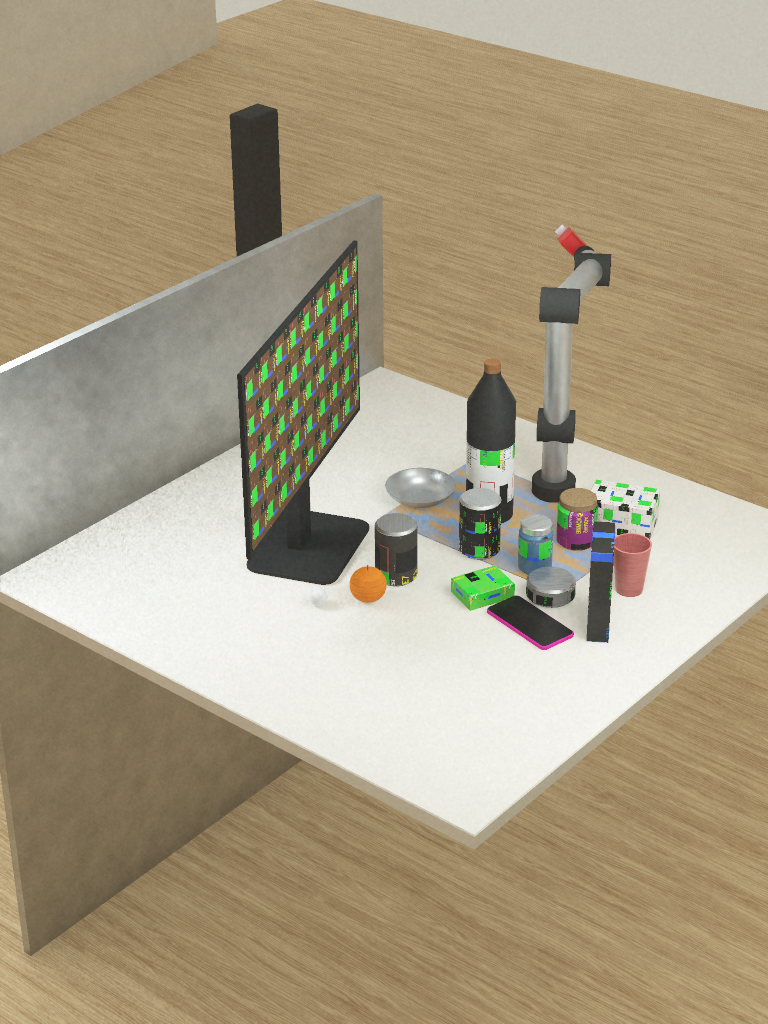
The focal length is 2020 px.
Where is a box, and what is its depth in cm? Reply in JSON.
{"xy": [482, 587], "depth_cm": 346.6}
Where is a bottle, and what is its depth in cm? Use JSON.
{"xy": [492, 437], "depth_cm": 360.3}
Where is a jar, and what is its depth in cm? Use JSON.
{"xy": [535, 543], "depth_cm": 350.7}
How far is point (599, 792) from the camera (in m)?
4.410
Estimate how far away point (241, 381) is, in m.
3.168
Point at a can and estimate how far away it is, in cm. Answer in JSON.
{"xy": [396, 548], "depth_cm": 348.1}
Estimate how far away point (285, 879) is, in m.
4.174
